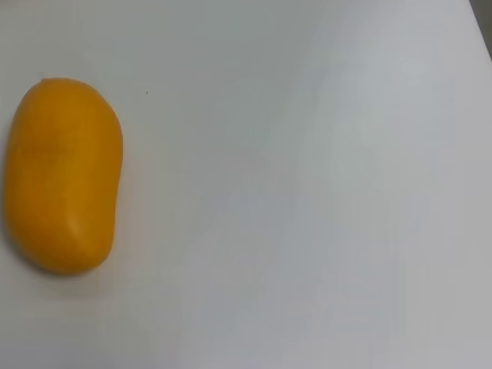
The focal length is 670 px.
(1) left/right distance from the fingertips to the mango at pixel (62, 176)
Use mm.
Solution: Left by 99 mm.
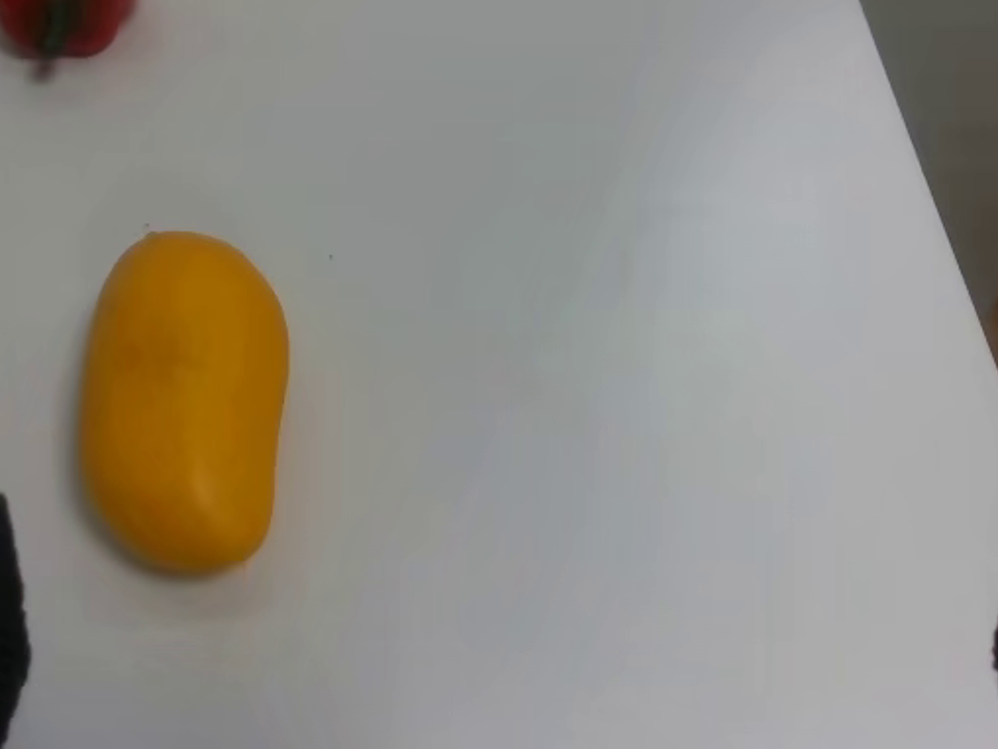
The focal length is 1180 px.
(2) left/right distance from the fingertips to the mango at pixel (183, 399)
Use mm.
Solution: Left by 98 mm.
